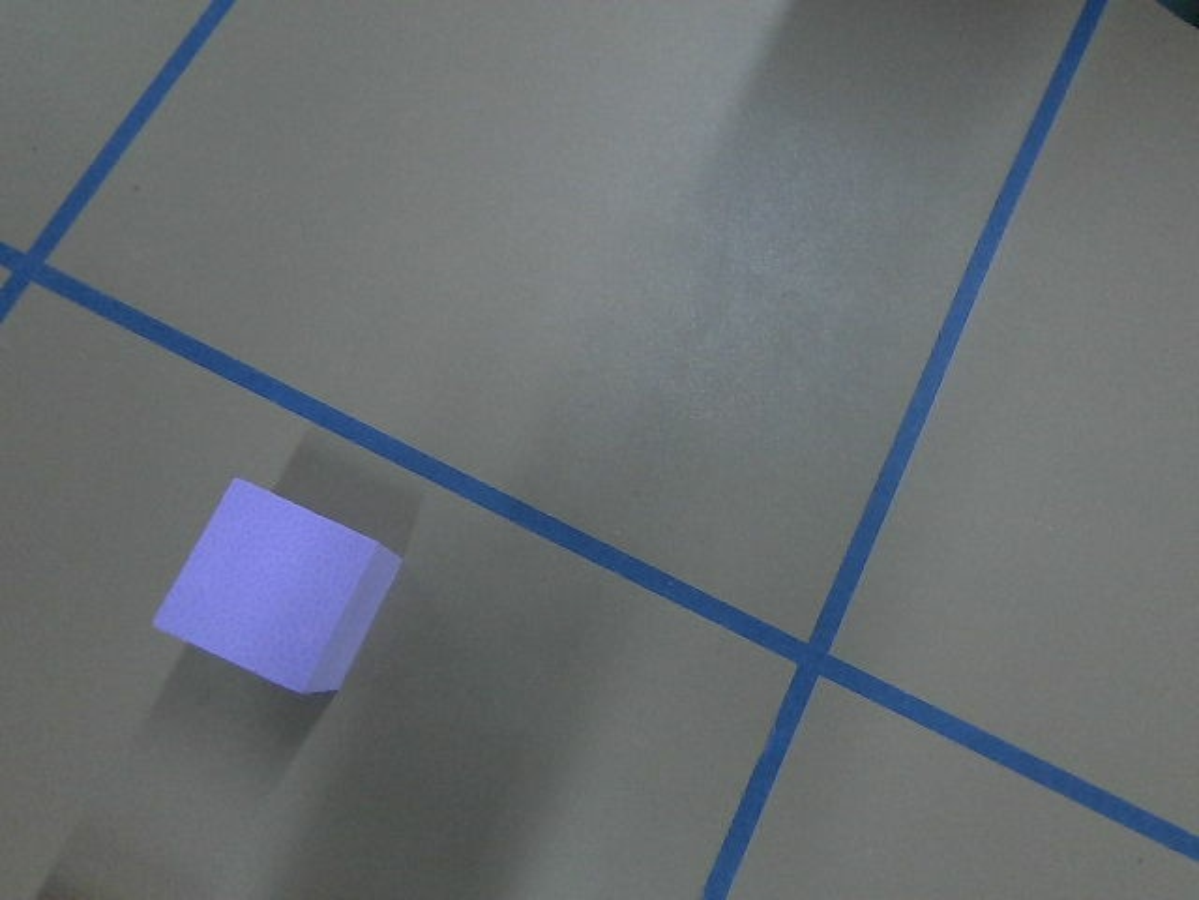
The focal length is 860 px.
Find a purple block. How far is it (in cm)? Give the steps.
Position in the image: (281, 589)
Edges: (194, 548), (365, 634)
Size in the image = √((365 − 194)² + (634 − 548)²) = 191 px
Real size ≈ 7.6 cm
Depth = focal length × real size / size in the image = 860 × 7.6 / 191 = 34.2 cm
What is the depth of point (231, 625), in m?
0.312
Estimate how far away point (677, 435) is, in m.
0.403
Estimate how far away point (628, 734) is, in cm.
37.2
